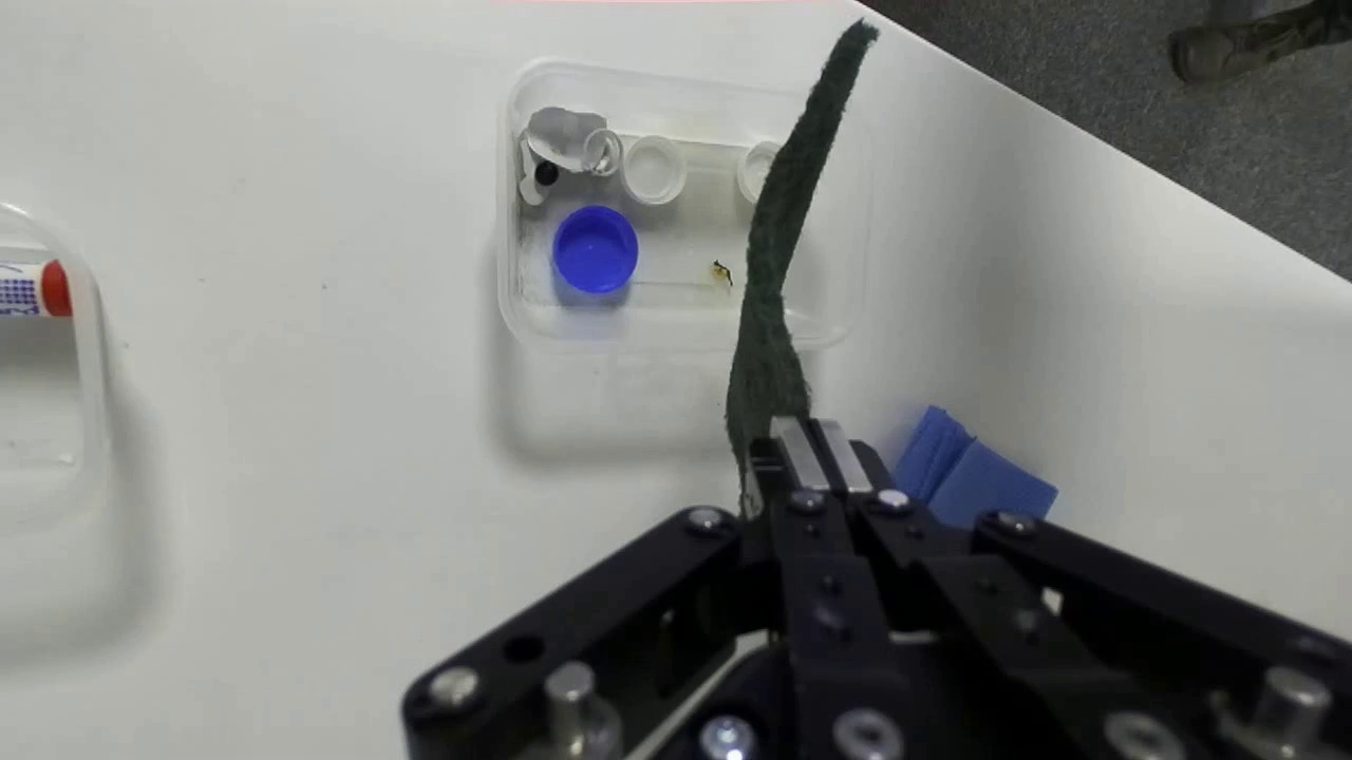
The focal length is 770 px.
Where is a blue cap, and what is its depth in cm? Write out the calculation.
Pixel: (594, 239)
Edge pixels: (595, 206), (595, 293)
Apparent size = 293 − 206 = 87 px
Physical size ≈ 4.0 cm
Distance from the camera = focal length × physical size / apparent size = 770 × 4.0 / 87 = 35.4 cm
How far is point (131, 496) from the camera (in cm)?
30.4
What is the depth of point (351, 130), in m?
0.312
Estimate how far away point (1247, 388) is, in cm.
56.4
